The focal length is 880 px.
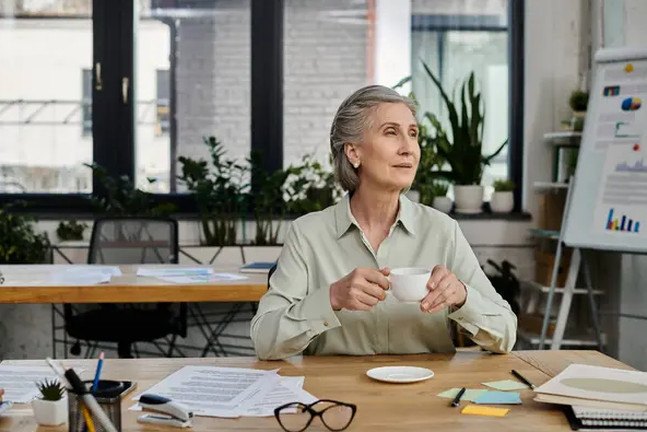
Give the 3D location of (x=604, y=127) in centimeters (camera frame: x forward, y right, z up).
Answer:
(413, 133, 42)

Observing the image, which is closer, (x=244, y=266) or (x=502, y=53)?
(x=244, y=266)

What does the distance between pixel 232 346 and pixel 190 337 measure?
0.30m

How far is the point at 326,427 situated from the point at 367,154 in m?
0.91

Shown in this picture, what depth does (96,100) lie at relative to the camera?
5.21 metres

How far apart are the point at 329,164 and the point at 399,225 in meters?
3.00

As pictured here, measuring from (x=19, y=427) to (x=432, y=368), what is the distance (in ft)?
2.80

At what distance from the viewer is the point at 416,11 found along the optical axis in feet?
17.1

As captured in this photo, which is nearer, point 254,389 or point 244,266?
point 254,389

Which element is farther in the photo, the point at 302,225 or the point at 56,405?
the point at 302,225

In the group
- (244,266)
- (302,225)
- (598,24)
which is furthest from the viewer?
(598,24)

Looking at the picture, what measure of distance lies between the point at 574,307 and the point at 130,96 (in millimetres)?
2866

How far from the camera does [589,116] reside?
422cm

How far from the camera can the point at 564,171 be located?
4.70 meters

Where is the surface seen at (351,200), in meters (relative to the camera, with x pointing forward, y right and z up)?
(2.30, 0.07, 0.04)

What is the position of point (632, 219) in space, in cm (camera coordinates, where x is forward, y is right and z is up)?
(390, 137, -1)

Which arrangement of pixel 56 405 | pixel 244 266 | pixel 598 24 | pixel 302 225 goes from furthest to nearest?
pixel 598 24 > pixel 244 266 > pixel 302 225 > pixel 56 405

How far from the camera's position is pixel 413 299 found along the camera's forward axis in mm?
1792

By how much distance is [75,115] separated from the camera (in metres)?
5.24

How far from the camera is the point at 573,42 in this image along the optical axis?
502 cm

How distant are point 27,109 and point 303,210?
1.78m

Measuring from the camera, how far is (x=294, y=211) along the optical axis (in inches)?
197

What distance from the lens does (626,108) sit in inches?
160
